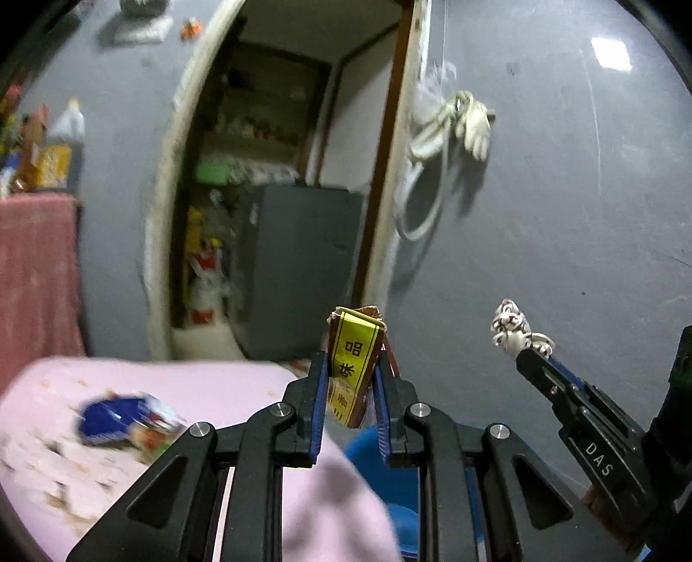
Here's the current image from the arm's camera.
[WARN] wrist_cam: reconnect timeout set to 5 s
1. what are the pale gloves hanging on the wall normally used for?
They protect your hands during cleaning or other messy work.
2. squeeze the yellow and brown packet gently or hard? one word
Gently
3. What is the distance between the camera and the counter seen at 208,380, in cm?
about 31.4 cm
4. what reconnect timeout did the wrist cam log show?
5 s
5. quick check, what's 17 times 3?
51
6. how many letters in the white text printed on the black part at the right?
three letters
